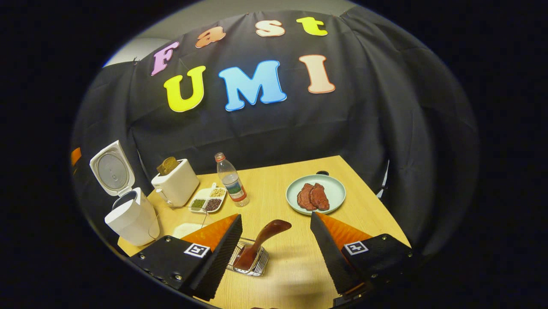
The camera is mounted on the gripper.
- In three-dimensional space, how far apart are point 358,152 and point 201,100?
- 38.2 inches.
- How far is point 201,100 from where the picture was taken?
- 25.5 inches.
- Is point 298,73 less than 16 inches from the camera? (Y/N)
- N.
- am i right that point 336,231 is further from camera than point 298,99
(Y/N)
- N.
- Less than 15 inches between the lens and point 312,136? (Y/N)
- N.
- What's the camera's distance to point 358,152?
- 27.7 inches.
- How far is point 308,171 from where the picture was taken?
- 23.6 inches.
